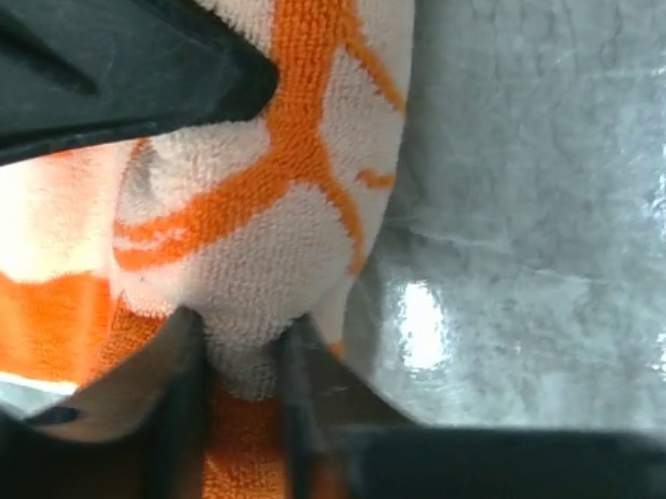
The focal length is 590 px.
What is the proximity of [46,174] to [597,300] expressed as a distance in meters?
0.17

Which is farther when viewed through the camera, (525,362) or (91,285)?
(91,285)

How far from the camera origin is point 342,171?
127 mm

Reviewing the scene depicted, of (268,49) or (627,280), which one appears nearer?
(268,49)

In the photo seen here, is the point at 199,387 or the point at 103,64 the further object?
the point at 199,387

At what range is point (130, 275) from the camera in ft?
0.43

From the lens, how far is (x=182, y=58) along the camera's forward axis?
106 millimetres

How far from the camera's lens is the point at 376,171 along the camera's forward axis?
133 millimetres

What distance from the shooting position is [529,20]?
143 millimetres

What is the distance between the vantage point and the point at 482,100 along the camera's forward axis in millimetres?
152

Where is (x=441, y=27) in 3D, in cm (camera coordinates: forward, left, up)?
(14.9, -2.7, 5.5)

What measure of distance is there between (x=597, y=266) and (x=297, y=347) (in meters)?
0.09

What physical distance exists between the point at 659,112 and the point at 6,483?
0.15 metres

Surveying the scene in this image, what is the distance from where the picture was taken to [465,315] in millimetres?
173

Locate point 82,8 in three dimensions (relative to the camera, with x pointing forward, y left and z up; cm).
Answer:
(9.7, 4.3, 4.1)

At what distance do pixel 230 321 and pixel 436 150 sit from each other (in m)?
0.07

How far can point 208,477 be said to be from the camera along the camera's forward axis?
0.427ft

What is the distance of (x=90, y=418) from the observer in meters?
0.07

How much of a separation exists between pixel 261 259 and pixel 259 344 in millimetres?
19

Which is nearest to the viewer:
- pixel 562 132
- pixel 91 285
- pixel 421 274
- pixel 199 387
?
pixel 199 387

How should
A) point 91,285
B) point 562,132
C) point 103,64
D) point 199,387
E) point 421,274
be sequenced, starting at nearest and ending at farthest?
point 103,64 → point 199,387 → point 562,132 → point 421,274 → point 91,285

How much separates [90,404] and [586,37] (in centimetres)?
13.2

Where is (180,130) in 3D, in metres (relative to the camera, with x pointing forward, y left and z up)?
(0.118, 0.031, 0.024)
